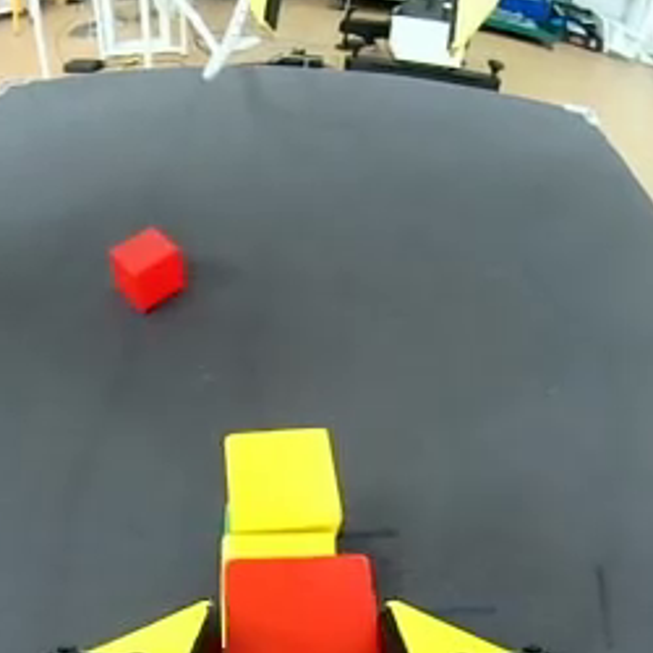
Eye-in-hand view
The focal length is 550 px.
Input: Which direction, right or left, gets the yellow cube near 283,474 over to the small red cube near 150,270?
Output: left
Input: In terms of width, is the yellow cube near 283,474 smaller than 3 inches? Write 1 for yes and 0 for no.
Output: 1
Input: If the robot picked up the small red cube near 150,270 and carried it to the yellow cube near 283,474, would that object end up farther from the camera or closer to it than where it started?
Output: closer
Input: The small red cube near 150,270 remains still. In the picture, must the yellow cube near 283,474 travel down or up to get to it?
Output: up
